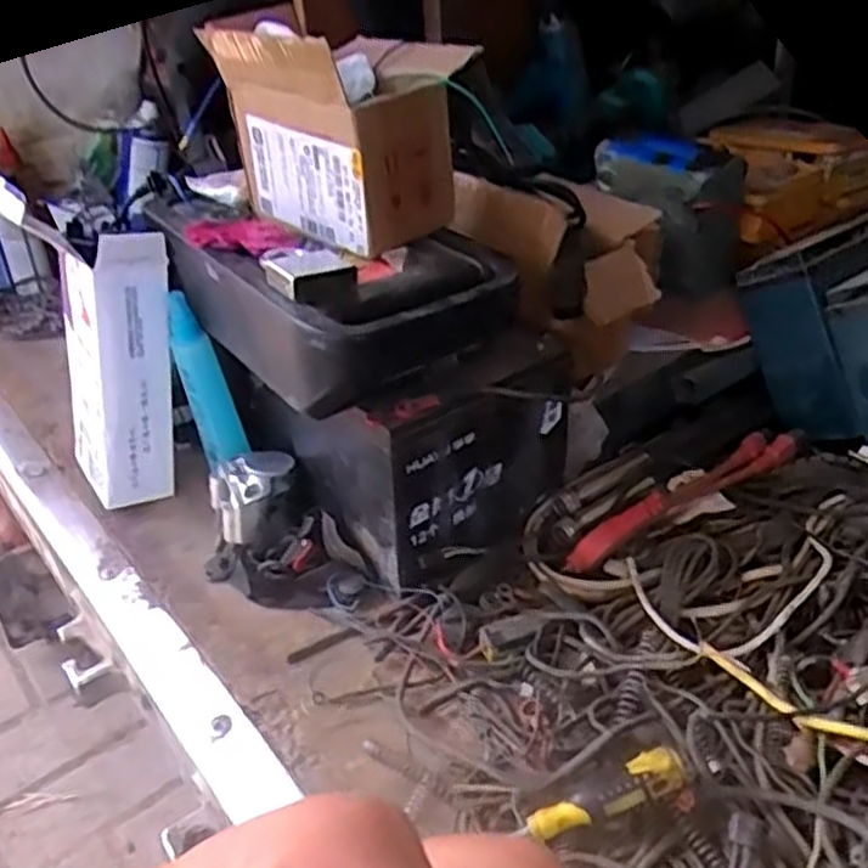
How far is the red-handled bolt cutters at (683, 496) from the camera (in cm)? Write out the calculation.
Endpoints: (566, 560), (800, 431)
Physical span ≈ 22.1 cm
Span in the image = √((800 − 566)² + (560 − 431)²) = 267 px
Focal length ≈ 860 px
Distance = focal length × physical span / span in the image = 860 × 22.1 / 267 = 71.2 cm
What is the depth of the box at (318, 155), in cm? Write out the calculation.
Endpoints: (207, 48), (474, 48)
Physical span ≈ 19.0 cm
Span in the image = 474 − 207 = 267 px
Distance = focal length × physical span / span in the image = 860 × 19.0 / 267 = 61.2 cm
